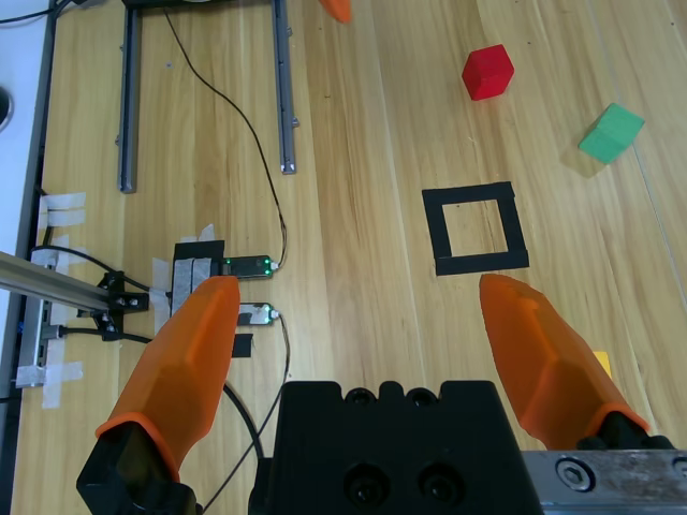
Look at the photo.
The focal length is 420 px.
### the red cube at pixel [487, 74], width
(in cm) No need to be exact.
It's about 6 cm across.

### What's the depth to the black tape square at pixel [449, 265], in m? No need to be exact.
Depth: 0.46 m.

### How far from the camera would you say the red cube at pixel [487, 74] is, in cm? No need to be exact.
About 47 cm.

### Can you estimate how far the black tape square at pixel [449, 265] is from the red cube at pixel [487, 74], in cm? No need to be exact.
Looks like 22 cm.

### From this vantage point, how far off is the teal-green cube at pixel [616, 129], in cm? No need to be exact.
I'd say 45 cm.

